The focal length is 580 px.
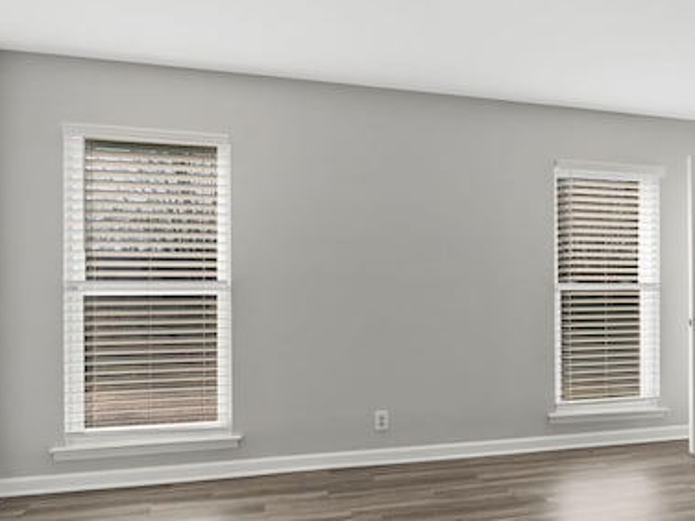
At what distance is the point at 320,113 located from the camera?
4.07m

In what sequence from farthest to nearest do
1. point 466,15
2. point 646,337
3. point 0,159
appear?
point 646,337 → point 0,159 → point 466,15

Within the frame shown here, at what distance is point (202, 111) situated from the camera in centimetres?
393

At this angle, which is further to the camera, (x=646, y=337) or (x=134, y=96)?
(x=646, y=337)

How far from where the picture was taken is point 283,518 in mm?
3082

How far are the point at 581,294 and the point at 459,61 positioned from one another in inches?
80.8

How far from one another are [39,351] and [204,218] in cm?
128

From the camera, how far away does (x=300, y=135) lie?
4036 mm

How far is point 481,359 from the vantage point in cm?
419

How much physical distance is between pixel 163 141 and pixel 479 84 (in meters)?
2.16

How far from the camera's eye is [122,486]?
3680mm

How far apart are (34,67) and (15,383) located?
191cm

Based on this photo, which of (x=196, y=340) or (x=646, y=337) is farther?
(x=646, y=337)

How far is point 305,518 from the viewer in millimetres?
3072

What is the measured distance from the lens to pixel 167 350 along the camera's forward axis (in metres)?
3.82

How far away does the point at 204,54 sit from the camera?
3710 mm

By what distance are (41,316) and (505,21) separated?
3.21 metres

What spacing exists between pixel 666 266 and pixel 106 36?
4324 millimetres

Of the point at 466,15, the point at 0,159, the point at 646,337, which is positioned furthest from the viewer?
the point at 646,337

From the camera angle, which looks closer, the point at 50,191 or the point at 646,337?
the point at 50,191

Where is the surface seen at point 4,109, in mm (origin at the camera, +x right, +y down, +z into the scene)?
(-2029, -886, 3704)

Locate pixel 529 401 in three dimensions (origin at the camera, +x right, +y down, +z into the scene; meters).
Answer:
(1.40, 1.08, 4.25)

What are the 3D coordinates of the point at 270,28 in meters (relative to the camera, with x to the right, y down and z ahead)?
(-0.41, -1.28, 3.34)
